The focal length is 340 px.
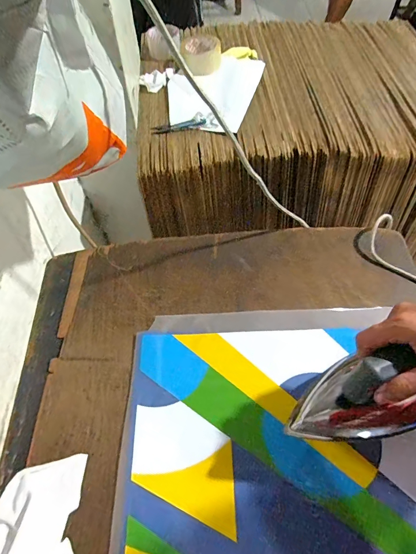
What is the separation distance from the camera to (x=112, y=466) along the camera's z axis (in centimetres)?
45.4

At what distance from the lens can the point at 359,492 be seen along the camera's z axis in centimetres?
42.1

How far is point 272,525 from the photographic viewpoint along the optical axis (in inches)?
16.19

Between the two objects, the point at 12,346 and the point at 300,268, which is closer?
the point at 12,346

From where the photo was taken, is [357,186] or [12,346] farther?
[357,186]

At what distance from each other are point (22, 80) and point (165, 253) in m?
0.45

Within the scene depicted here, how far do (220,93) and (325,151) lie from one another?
0.962 ft

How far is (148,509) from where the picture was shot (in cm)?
41.9

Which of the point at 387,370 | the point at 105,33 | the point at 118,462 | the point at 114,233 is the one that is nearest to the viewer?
the point at 387,370

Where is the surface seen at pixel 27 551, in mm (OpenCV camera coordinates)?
(-211, 322, 396)

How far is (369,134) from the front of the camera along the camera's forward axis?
737 mm

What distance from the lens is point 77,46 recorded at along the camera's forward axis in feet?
0.75

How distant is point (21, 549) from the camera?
0.40 metres

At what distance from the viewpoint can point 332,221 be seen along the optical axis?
0.84 metres

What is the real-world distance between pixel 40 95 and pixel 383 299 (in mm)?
542

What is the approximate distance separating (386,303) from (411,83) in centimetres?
61.3

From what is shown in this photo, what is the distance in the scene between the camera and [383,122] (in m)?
0.75

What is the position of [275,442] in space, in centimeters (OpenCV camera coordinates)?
(9.1, 22.4, 45.8)

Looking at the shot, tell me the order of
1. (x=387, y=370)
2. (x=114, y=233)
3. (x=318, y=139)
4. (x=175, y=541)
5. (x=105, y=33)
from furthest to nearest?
(x=114, y=233)
(x=318, y=139)
(x=105, y=33)
(x=175, y=541)
(x=387, y=370)

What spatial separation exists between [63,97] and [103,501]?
1.503ft

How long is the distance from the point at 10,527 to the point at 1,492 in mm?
52

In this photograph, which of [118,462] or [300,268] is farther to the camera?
[300,268]

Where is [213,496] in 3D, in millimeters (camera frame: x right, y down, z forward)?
(7, 276, 425)
